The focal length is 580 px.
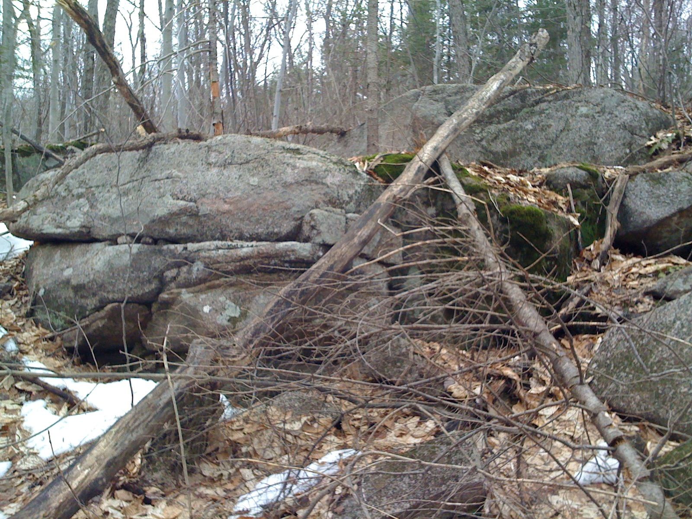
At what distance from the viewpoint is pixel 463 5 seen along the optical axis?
1445 cm

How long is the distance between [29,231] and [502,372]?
4.56 metres

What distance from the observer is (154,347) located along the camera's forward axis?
16.0ft

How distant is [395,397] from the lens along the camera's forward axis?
12.3 ft

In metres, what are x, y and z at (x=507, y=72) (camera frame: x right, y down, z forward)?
(1.84, -2.12, 6.55)

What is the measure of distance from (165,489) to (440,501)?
2115mm

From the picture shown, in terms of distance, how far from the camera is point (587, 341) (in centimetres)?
482

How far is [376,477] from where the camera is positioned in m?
3.50

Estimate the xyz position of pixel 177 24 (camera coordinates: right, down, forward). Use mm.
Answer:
(-3461, -4826, 11812)

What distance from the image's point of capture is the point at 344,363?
3.97m

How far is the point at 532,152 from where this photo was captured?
7023mm

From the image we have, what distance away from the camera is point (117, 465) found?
137 inches

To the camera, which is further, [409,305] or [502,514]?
[409,305]

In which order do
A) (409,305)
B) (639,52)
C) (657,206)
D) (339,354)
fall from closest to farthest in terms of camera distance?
1. (339,354)
2. (409,305)
3. (657,206)
4. (639,52)

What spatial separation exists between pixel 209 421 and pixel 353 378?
3.34 ft

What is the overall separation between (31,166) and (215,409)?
218 inches

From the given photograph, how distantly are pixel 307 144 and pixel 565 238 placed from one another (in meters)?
4.54

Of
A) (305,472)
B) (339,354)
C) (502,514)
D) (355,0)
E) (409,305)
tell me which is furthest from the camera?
(355,0)

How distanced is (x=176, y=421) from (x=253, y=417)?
587mm

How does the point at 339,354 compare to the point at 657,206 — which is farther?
the point at 657,206

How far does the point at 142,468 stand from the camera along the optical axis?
3.93 meters

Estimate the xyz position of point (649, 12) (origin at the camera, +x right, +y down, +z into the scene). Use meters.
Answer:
(4.92, -4.01, 9.35)
